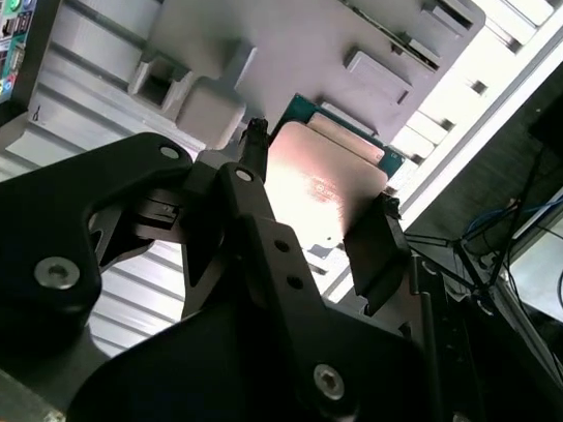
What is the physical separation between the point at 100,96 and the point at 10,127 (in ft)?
0.243

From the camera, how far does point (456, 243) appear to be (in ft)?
4.346

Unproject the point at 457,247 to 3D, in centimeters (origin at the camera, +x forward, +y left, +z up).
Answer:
(131.6, -56.9, -11.8)

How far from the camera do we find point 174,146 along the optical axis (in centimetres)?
10.9

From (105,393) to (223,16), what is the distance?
1.024 feet

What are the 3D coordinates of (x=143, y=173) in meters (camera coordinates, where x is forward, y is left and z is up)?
(0.094, 0.032, 0.009)

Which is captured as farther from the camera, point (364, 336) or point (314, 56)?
point (314, 56)

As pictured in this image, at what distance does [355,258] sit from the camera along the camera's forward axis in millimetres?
146

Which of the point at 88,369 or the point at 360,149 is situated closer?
the point at 88,369

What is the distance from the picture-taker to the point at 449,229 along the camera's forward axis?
1441 millimetres

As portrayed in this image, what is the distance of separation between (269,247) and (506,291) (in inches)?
49.43

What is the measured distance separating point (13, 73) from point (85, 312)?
0.338 meters

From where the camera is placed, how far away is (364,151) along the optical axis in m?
0.139

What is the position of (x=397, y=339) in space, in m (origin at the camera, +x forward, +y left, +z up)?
(0.088, -0.025, -0.028)

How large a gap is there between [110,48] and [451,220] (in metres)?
1.325

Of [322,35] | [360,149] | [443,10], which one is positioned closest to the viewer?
[360,149]

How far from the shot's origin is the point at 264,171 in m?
0.121

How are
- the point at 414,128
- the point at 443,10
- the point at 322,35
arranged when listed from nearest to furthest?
the point at 443,10, the point at 322,35, the point at 414,128

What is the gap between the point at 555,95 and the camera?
1176mm

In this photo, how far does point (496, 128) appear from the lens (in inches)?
14.30

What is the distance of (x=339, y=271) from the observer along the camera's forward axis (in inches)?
17.85

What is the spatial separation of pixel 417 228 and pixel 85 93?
1.277 meters

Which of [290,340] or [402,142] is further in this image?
[402,142]
